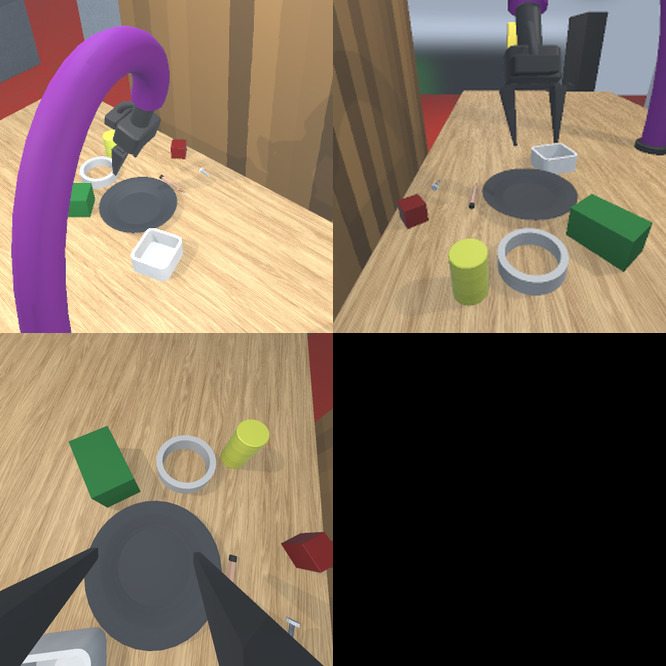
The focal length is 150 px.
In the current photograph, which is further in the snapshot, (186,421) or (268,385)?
(268,385)

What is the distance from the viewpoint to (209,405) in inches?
11.66

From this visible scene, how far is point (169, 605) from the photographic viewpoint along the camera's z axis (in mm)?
198

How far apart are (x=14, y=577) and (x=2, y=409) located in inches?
12.60

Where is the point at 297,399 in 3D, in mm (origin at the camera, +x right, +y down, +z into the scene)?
(267, -203, 301)

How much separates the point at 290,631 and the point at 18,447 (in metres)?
0.509

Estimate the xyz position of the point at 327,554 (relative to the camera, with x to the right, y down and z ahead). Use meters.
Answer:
(0.203, 0.069, 0.186)

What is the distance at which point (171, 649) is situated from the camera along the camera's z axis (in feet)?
0.621

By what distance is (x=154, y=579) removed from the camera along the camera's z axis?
0.207 meters

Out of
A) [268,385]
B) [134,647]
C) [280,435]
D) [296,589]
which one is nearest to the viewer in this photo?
[134,647]

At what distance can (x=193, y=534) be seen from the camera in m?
0.216

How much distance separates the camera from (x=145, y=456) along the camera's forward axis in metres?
0.264

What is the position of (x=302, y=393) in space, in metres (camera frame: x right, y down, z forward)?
(0.281, -0.218, 0.305)

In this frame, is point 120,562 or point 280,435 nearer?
point 120,562

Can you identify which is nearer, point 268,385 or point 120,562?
point 120,562

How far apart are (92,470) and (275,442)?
1.044ft

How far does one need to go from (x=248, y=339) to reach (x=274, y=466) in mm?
335

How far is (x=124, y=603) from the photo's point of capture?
0.642 ft

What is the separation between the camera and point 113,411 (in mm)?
291

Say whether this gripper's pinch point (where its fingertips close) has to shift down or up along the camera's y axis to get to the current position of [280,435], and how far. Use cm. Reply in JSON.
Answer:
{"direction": "up", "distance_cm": 15.9}

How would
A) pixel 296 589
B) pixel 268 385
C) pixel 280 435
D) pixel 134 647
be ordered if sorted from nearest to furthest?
1. pixel 134 647
2. pixel 296 589
3. pixel 280 435
4. pixel 268 385

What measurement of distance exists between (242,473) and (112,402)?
0.287 metres

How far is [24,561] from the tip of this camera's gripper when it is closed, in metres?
0.231

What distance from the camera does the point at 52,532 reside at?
22.8cm

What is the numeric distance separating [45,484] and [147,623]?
0.263 meters

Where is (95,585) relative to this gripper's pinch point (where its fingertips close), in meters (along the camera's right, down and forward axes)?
(-0.079, 0.075, 0.091)

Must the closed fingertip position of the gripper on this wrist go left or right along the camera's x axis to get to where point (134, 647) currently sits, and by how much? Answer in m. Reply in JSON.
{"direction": "left", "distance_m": 0.023}
